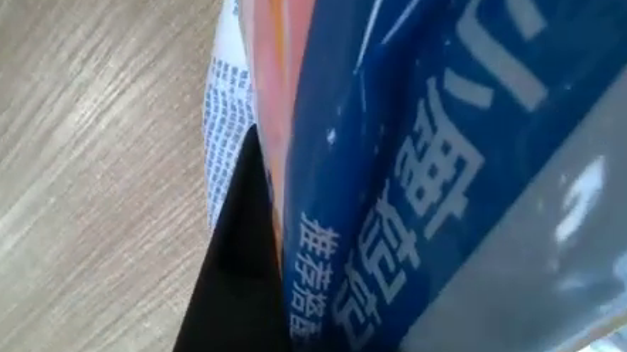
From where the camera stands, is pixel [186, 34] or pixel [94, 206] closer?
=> Pixel [186, 34]
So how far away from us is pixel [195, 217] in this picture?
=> 0.178 meters
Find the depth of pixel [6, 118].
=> 0.169 meters
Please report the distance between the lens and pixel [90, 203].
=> 0.179 meters
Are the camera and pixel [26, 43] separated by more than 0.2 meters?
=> No
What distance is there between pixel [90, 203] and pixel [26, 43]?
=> 0.065 meters
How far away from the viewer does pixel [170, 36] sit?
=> 0.155 meters
